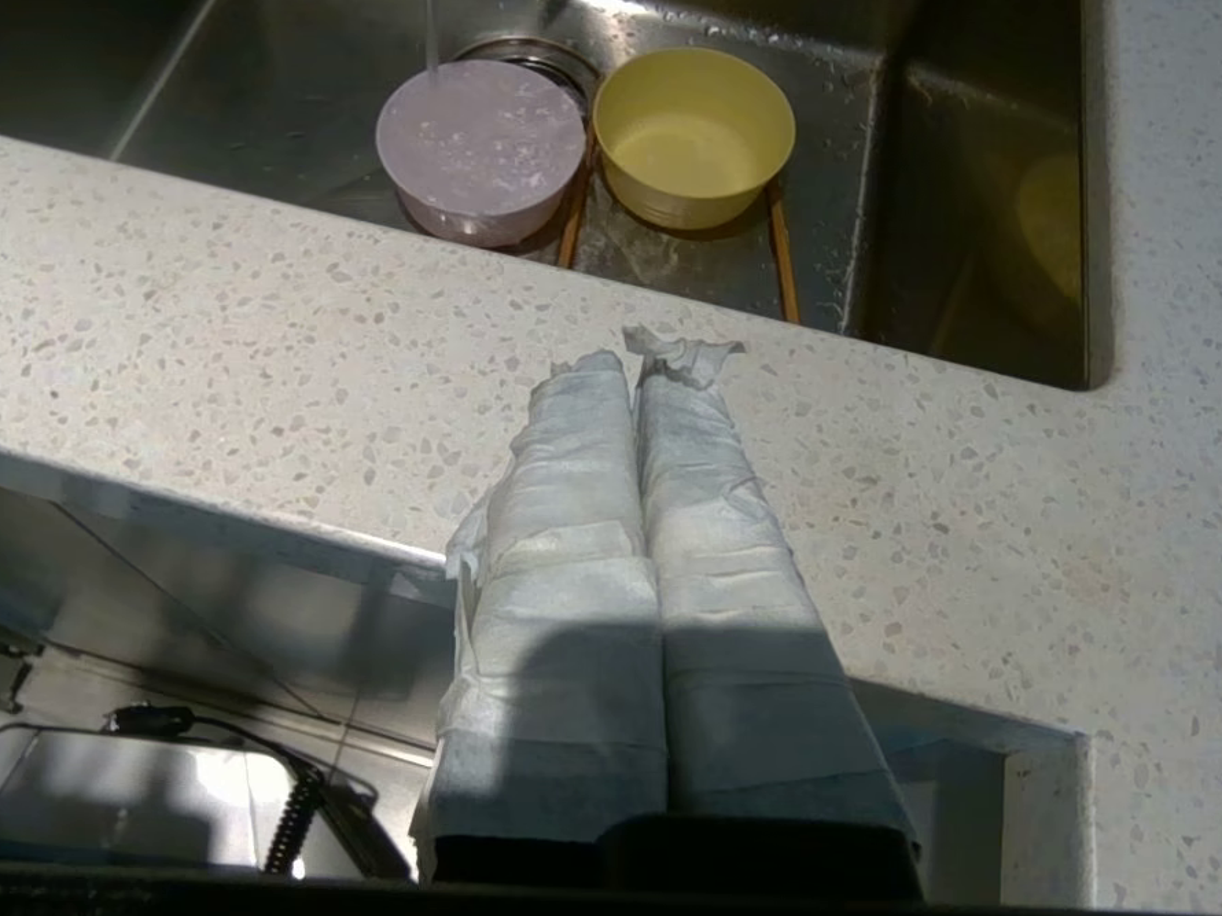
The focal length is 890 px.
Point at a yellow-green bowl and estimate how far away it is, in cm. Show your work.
Position in the image: (692, 114)
Edge pixels: (604, 159), (792, 112)
Apparent size = sqrt((792 - 604)^2 + (159 - 112)^2) = 194 px
Real size: about 11.5 cm
Depth = focal length * real size / apparent size = 890 * 11.5 / 194 = 52.8 cm
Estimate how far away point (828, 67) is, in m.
0.598
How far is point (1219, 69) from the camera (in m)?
0.308
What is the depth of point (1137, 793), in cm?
19.8
